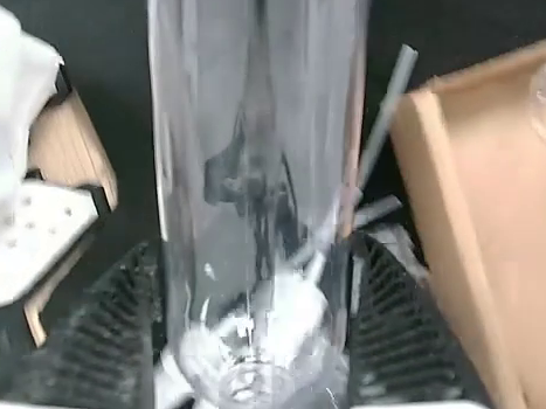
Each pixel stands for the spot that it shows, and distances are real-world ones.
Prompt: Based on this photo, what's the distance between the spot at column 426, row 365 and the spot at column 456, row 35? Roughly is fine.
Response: 17 cm

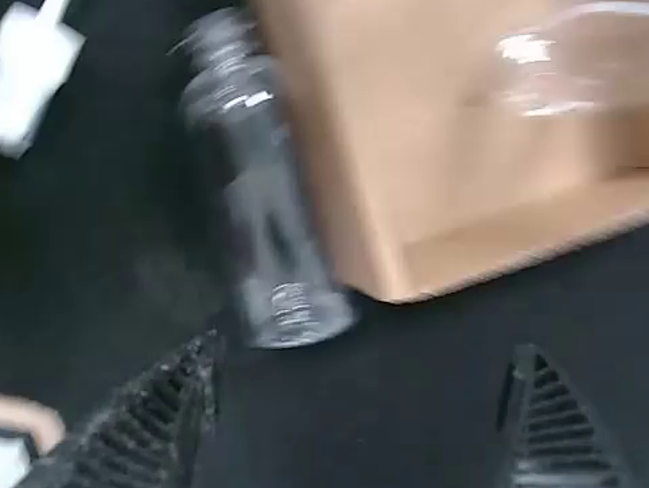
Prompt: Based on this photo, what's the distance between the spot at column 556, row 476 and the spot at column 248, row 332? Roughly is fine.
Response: 16 cm

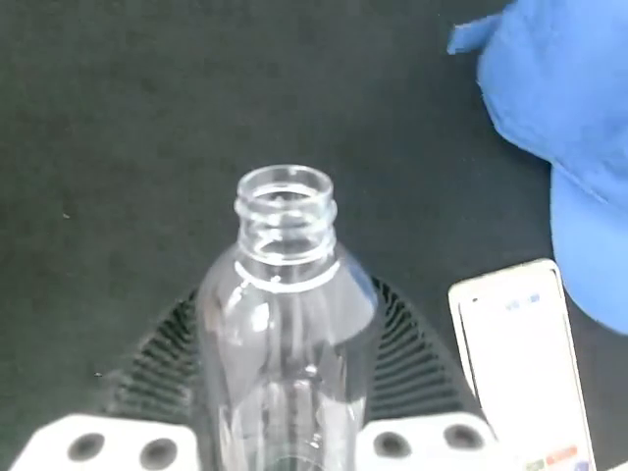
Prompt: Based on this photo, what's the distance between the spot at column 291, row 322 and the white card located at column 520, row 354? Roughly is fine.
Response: 22 cm

